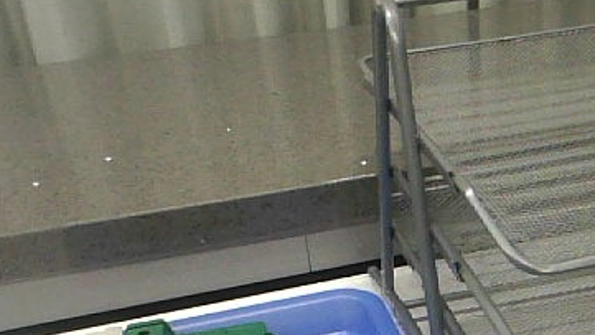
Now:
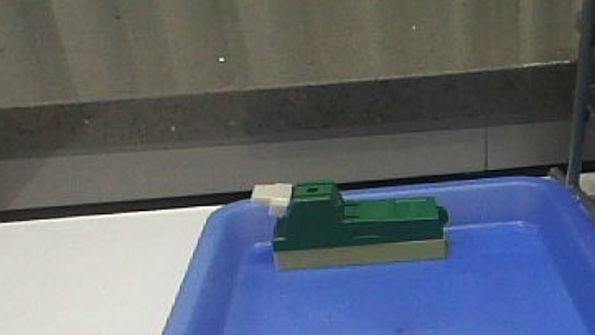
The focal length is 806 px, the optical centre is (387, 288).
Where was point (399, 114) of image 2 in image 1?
[222, 233]
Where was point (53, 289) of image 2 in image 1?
out of view
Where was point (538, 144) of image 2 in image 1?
[356, 242]
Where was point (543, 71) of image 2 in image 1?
[352, 184]
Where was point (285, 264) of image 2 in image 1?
out of view
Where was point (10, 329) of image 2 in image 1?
out of view
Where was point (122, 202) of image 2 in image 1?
out of view
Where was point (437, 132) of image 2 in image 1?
[261, 245]
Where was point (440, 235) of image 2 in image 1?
out of view
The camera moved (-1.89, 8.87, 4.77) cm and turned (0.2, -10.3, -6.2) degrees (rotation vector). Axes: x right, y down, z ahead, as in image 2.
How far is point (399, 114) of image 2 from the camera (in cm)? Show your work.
Match in image 1: (222, 233)
Lens distortion: small
With the camera's turn undone = (222, 233) rotated by (-0.2, 10.3, 6.2) degrees = (375, 227)
Disparity in y = 227 - 114 = 113 px
Pixels from centre = 227 - 288 = -61 px
Depth = (focal length × move down - pixels from centre × move ahead) / disparity = (806 × 8.87 - (-61) × 4.77) / 113 = (7149.22 - (-290.97)) / 113 = 7440.19 / 113 = 65.8 cm
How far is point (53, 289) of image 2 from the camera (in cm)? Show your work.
Match in image 1: out of view, so can't triangulate
Estimated depth ≈ 56.6 cm
